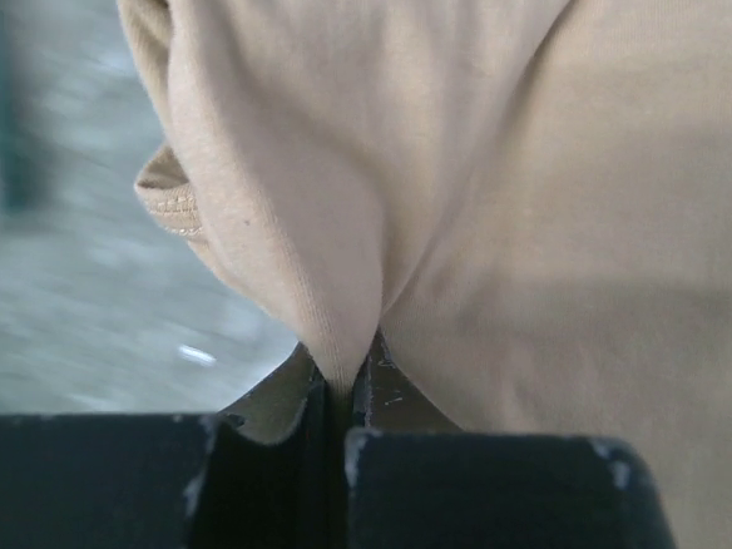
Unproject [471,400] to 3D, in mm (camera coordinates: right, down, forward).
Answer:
(33, 39, 152)

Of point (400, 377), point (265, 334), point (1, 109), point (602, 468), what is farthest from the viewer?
point (1, 109)

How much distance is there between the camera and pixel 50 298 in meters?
0.221

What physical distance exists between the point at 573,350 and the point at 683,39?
94 mm

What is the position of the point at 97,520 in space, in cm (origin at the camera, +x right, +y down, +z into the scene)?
(-1.6, 1.5, 3.0)

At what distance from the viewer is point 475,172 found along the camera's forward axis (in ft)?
0.485

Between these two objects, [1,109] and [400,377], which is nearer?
[400,377]

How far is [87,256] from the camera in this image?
0.695 feet

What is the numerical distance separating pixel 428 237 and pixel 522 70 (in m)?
0.057

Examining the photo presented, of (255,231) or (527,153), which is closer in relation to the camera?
(255,231)

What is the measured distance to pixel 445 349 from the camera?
153 millimetres

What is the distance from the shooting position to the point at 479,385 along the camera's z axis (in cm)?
15.3

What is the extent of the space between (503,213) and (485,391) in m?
0.056

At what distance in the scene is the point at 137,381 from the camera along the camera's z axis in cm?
21.2

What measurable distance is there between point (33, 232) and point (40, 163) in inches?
1.22

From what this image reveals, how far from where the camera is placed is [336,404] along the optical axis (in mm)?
87

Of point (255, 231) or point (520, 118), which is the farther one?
point (520, 118)

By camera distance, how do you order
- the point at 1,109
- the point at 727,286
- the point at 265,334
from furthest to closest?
the point at 1,109
the point at 265,334
the point at 727,286

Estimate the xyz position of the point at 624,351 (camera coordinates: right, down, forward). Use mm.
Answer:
(79, 24, 148)

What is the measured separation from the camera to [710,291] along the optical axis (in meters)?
0.142

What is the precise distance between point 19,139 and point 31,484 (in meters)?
0.237

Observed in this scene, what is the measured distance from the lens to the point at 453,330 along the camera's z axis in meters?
0.153
